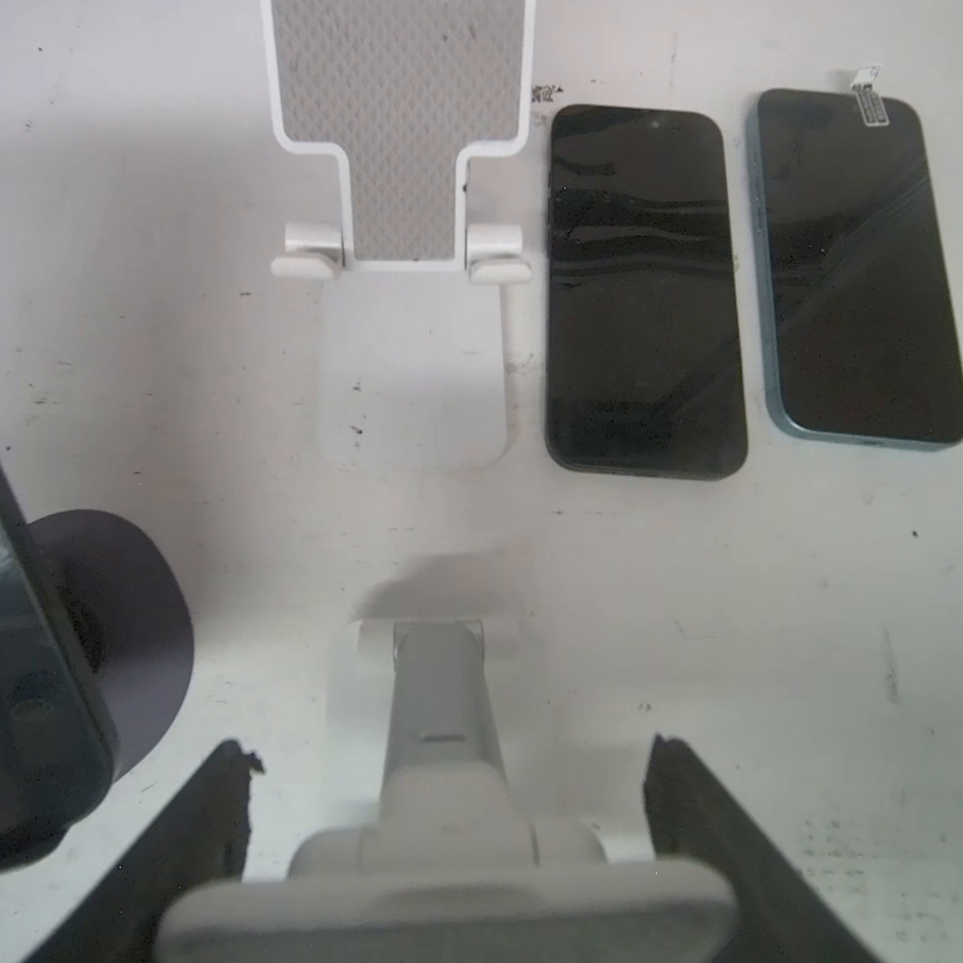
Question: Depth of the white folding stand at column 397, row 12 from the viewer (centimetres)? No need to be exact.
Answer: approx. 14 cm

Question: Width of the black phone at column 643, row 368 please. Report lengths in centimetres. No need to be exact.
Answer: approx. 7 cm

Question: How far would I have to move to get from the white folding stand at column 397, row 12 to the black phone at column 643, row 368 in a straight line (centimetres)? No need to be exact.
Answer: approx. 13 cm

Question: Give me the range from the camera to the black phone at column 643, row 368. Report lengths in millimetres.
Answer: approx. 213 mm

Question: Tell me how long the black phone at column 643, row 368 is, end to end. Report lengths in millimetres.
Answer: approx. 146 mm

